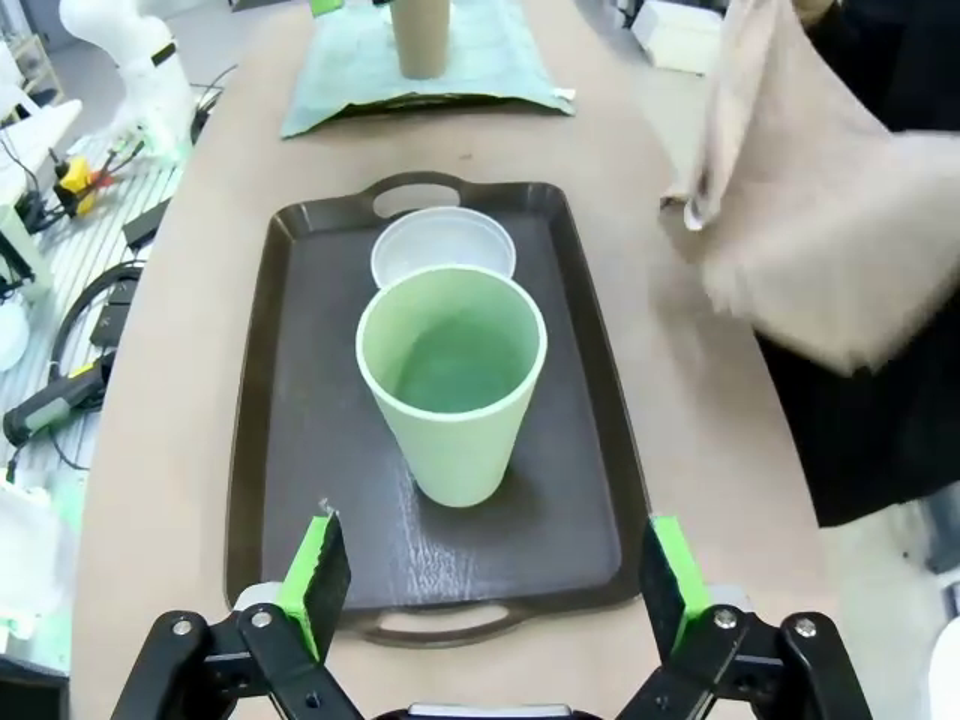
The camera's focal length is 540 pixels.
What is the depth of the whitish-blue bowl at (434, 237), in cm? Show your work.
Actual span: about 11.0 cm
Edges: (372, 250), (510, 239)
Apparent span = sqrt((510 - 372)^2 + (250 - 239)^2) = 138 px
Depth = focal length * actual span / apparent span = 540 * 11.0 / 138 = 43.0 cm
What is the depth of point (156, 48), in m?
0.68
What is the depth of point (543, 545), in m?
0.35
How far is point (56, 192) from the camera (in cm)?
70.1
